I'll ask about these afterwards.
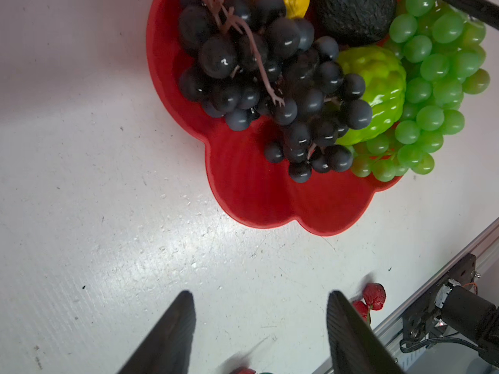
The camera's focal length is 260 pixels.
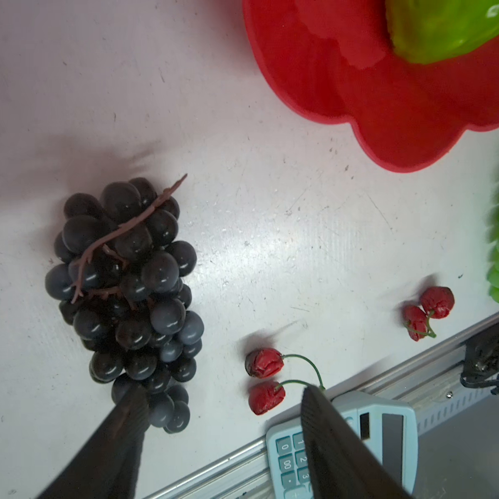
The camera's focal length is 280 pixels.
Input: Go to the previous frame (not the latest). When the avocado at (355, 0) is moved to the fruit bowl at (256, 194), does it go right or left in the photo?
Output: left
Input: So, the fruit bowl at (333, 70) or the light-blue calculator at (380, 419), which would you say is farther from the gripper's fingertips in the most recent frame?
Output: light-blue calculator
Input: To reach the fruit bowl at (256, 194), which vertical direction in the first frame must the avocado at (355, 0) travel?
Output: down
